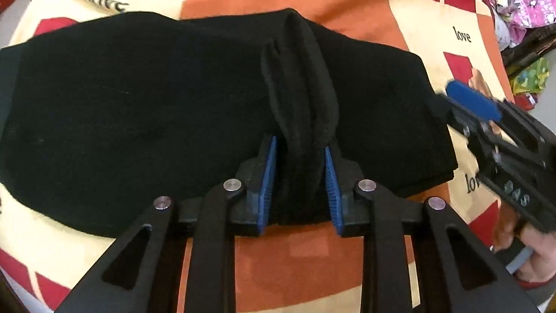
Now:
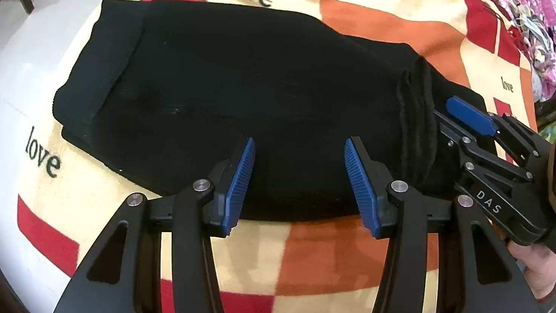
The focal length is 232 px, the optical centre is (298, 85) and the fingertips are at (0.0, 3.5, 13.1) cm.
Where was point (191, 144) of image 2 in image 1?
[53, 171]
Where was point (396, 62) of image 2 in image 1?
[261, 35]
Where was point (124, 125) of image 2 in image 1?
[15, 162]
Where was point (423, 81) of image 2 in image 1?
[301, 48]
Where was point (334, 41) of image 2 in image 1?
[170, 32]
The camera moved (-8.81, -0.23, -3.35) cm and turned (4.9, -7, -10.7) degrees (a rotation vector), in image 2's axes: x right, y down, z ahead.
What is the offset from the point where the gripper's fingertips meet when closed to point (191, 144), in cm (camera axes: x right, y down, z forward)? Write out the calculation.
Same point in image 1: (53, 171)
Lens distortion: too large to triangulate
Depth ≈ 12.0 cm
Right of the camera ≈ -6.1 cm
Down from the camera ≈ 3.3 cm
From the fingertips = (right, down, depth) - fingertips = (-6.1, 3.3, 12.0) - (0.0, 3.5, 13.1) = (-6.1, -0.2, -1.1) cm
Between the fingers? no
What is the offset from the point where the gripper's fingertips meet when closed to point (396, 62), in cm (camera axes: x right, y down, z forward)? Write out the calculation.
Same point in image 1: (261, 35)
Lens distortion: too large to triangulate
Depth ≈ 21.1 cm
Right of the camera ≈ 9.5 cm
Down from the camera ≈ -2.3 cm
From the fingertips = (right, down, depth) - fingertips = (9.5, -2.3, 21.1) - (0.0, 3.5, 13.1) = (9.5, -5.8, 8.0) cm
Between the fingers? no
